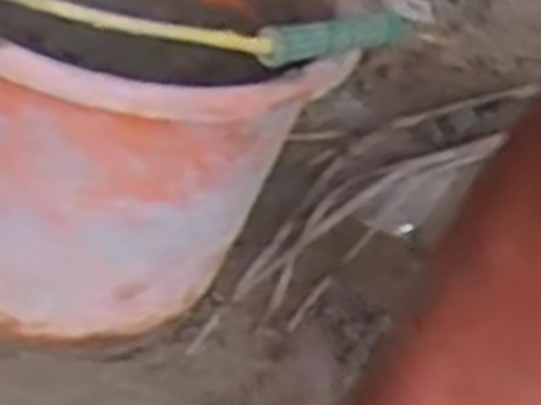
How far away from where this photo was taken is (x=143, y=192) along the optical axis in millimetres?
560

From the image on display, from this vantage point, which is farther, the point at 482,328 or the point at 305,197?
the point at 305,197

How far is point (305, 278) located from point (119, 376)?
0.499 feet

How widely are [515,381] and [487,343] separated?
1.5 centimetres

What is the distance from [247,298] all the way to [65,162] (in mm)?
217

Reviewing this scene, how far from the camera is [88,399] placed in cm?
63.9

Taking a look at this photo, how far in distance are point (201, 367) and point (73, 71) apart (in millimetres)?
248

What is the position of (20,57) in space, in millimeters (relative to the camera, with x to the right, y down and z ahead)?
(-108, -63, 487)

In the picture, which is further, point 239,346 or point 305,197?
point 305,197

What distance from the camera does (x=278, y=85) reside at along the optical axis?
1.713ft

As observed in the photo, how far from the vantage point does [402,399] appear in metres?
0.409

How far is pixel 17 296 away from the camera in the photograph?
618mm

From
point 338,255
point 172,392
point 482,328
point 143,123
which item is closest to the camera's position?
point 482,328

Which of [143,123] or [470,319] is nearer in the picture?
[470,319]

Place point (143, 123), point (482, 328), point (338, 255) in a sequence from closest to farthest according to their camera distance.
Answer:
point (482, 328), point (143, 123), point (338, 255)

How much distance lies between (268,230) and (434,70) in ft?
1.023

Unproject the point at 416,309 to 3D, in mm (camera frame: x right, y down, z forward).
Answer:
(52, 39, 414)

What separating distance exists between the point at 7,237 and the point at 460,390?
288 mm

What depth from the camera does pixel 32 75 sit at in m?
0.491

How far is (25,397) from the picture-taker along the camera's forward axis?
0.637 meters

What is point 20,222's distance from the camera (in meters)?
0.578

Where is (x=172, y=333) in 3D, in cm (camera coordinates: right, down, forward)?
(-5.9, 7.9, 68.2)

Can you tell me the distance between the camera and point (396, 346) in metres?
0.416
